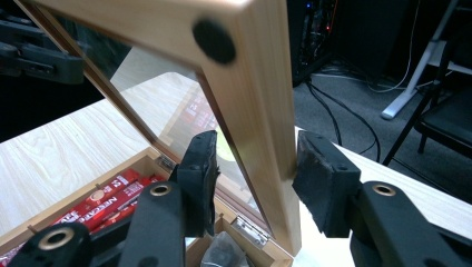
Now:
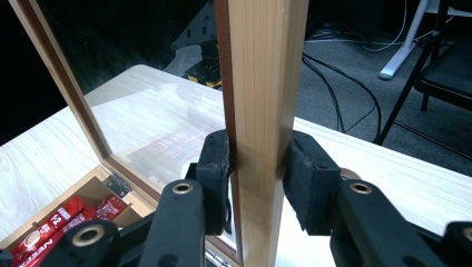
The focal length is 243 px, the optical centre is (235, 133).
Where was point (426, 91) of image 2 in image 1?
[425, 133]
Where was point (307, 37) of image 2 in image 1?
[316, 71]
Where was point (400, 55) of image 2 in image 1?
[401, 98]
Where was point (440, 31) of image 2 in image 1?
[440, 81]
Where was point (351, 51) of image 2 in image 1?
[356, 89]
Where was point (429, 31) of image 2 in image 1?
[429, 81]
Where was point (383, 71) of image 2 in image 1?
[385, 111]
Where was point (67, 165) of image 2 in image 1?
[106, 148]
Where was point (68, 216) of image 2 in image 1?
[126, 182]
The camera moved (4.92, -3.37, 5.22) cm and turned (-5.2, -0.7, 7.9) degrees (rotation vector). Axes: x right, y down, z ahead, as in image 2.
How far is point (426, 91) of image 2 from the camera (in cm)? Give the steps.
Same point in image 1: (425, 133)
Lens distortion: small
Corrected for the turn = (425, 133) rotated by (5.2, 0.7, -7.9) degrees = (428, 84)
Shift in y = 84 − 91 = -7 px, too small to triangulate
Depth ≈ 78.5 cm
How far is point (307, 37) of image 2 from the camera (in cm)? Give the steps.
Same point in image 1: (316, 71)
Lens distortion: small
Corrected for the turn = (316, 71) rotated by (5.2, 0.7, -7.9) degrees = (311, 35)
Shift in x = 311 − 307 = 4 px, too small to triangulate
Depth ≈ 190.2 cm
